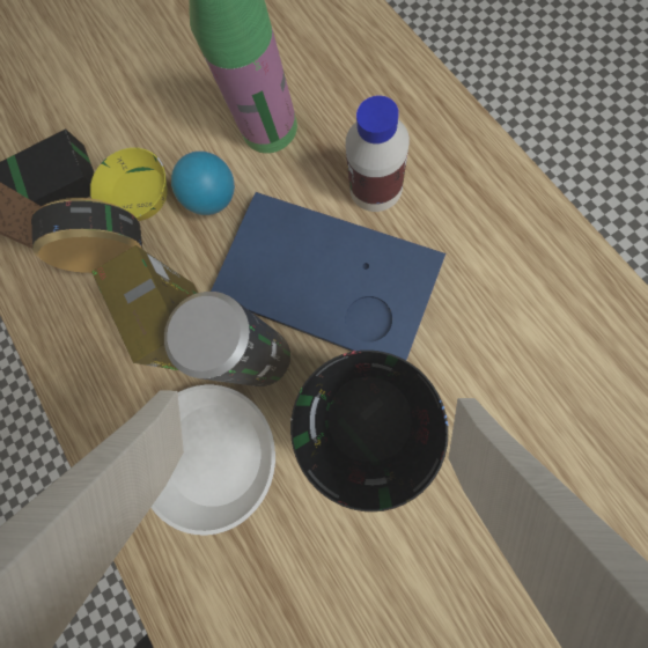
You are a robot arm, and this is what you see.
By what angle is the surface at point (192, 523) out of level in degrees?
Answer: 55°
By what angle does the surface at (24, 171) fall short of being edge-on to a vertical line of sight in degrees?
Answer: 90°
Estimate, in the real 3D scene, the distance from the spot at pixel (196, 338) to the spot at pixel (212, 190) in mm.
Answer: 175 mm
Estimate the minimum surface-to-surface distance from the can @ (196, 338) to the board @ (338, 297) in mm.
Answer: 8 mm
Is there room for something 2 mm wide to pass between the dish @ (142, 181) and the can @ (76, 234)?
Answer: Yep
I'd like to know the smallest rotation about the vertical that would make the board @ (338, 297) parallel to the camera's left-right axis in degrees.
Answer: 22°
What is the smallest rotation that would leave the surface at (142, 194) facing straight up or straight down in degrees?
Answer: 0°
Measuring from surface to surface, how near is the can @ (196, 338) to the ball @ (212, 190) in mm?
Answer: 114 mm
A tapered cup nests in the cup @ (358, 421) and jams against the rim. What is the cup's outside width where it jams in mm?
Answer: 82 mm
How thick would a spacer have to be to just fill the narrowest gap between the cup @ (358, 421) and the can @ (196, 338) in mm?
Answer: 40 mm
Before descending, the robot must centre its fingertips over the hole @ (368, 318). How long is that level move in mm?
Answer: 80 mm
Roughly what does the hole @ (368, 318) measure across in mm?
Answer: 40 mm
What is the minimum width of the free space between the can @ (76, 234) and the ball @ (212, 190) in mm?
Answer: 40 mm
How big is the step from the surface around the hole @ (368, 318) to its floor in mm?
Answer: 5 mm
